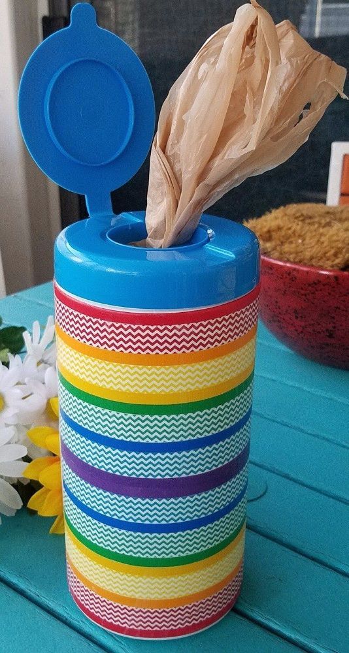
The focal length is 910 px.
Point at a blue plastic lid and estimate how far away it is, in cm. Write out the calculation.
Position in the image: (155, 268)
Edge pixels: (55, 262), (259, 266)
Span in the image = sqrt((259 - 55)^2 + (266 - 262)^2) = 204 px
Actual span: about 8.7 cm
Distance from the camera = focal length * actual span / span in the image = 910 * 8.7 / 204 = 38.8 cm
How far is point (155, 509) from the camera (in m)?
0.408
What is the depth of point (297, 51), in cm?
38.9
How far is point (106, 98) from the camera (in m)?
0.430
